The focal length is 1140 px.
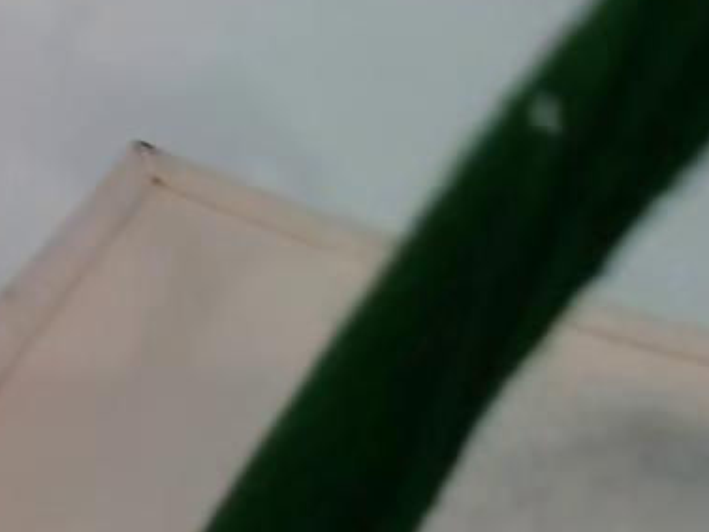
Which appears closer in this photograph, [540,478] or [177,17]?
[540,478]

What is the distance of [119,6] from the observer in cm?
44.0

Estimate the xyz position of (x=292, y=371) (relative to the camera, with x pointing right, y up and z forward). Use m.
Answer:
(-0.018, -0.030, 0.325)

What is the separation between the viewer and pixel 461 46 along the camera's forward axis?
44.5cm

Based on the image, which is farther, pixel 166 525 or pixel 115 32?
pixel 115 32

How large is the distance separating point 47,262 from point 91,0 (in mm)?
140

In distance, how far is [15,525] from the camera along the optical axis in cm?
28.6

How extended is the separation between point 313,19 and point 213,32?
0.04 m

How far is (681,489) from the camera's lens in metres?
0.31

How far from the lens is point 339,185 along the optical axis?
1.256 feet

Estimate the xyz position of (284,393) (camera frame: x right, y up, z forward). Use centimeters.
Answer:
(-1.9, -3.6, 32.0)

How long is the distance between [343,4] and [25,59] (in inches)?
5.00

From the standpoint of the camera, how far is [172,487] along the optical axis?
0.30m

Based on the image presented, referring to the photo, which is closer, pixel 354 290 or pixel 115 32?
pixel 354 290

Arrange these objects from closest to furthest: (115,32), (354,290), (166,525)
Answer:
(166,525), (354,290), (115,32)

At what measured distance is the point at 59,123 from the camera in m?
0.39

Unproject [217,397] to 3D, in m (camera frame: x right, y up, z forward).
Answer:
(-0.038, -0.036, 0.317)

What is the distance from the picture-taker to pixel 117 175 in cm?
37.5

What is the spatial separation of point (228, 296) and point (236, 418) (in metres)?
0.04

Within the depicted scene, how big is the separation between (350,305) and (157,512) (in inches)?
3.44

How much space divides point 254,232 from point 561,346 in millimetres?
102

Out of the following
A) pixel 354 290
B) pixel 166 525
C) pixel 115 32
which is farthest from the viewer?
pixel 115 32

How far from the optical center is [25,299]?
335 millimetres
